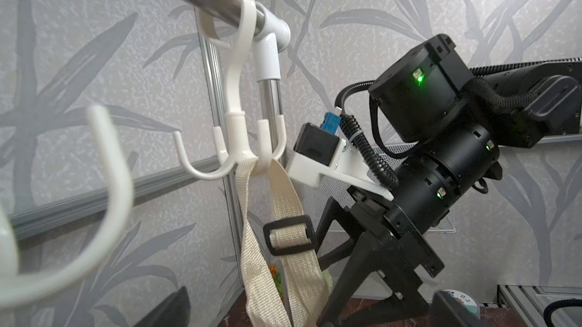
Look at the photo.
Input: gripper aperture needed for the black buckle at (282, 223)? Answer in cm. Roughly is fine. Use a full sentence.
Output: Width-wise, the black buckle at (282, 223) comes in at 4 cm.
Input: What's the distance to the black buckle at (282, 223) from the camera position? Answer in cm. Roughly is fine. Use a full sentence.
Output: From the viewpoint of this photo, the black buckle at (282, 223) is 19 cm away.
